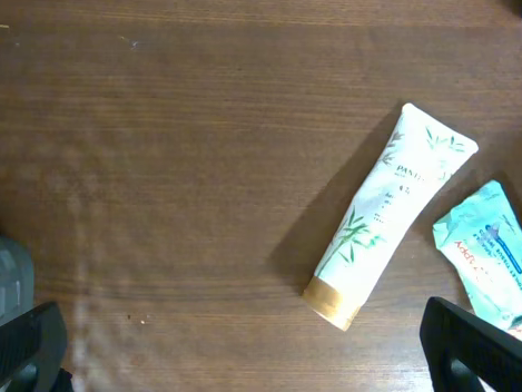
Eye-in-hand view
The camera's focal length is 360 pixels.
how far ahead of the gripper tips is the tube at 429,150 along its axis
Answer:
24.1 cm along the approach axis.
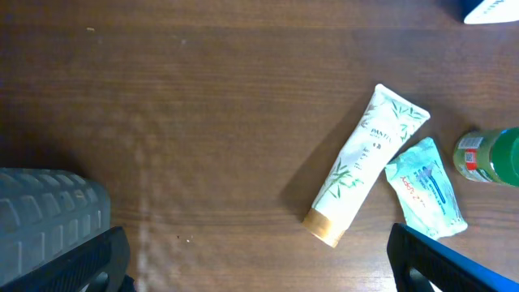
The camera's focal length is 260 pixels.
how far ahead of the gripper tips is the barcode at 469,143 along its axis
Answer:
22.6 cm along the approach axis.
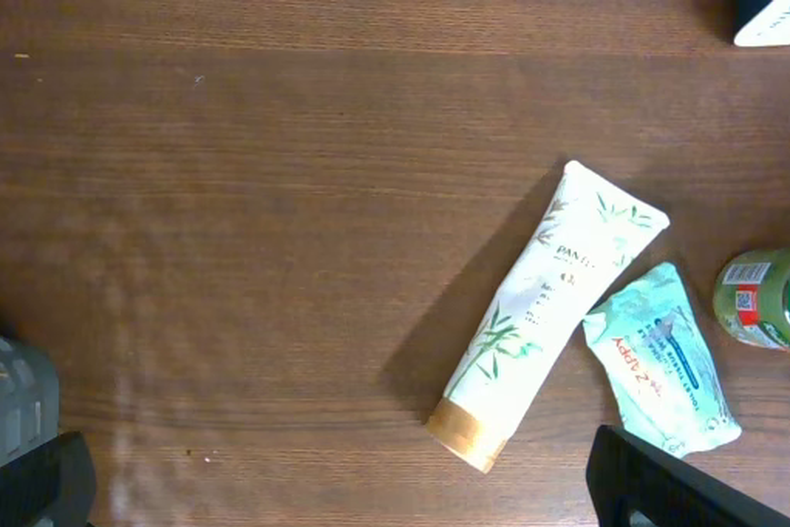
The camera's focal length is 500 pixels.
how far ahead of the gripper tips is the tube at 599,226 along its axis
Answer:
24.2 cm along the approach axis.
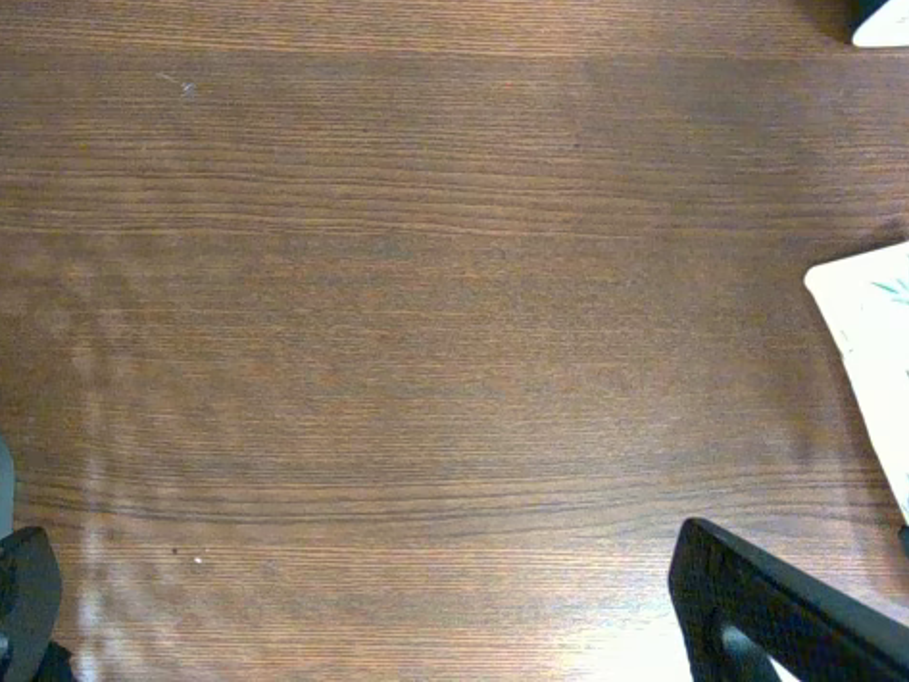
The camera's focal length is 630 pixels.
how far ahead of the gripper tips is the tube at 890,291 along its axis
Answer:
26.2 cm along the approach axis.
